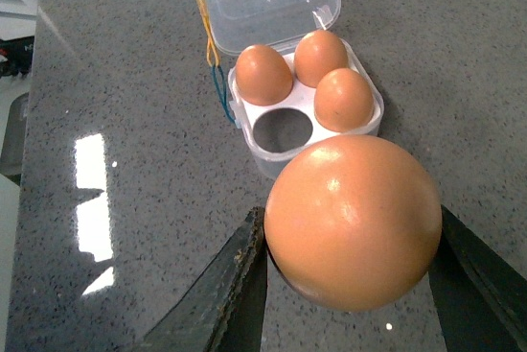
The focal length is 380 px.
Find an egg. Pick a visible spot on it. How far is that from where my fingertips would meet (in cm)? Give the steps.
Where the fingertips would meet: at (337, 219), depth ≈ 10.0 cm
Egg: at (355, 220), depth ≈ 8.0 cm
Ahead = object depth − fingertip depth = 8.0 − 10.0 = -2.0 cm
Right of the fingertips ≈ 0.2 cm
Down from the fingertips ≈ -0.4 cm
Straight-line distance = √(ahead² + right² + down²) = √((-2.0)² + 0.2² + (-0.4)²) = 2.0 cm
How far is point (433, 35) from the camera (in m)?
0.360
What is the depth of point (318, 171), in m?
0.088
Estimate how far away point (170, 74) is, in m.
0.353
